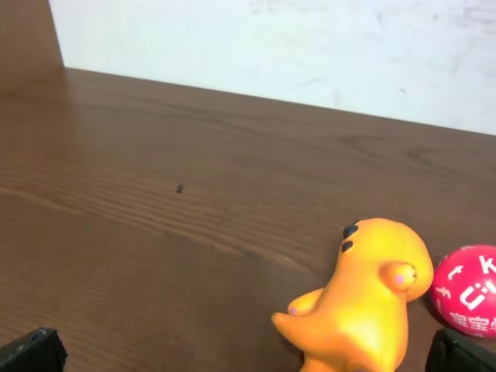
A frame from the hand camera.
Does nudging the red ball toward the right edge of the picture mean closing in on the orange dinosaur sideways?
No
After exchanging the two side halves of this picture, would the left half contain the orange dinosaur?
Yes
Shifting the gripper to the camera's right: is that moving closer to the red ball?
Yes
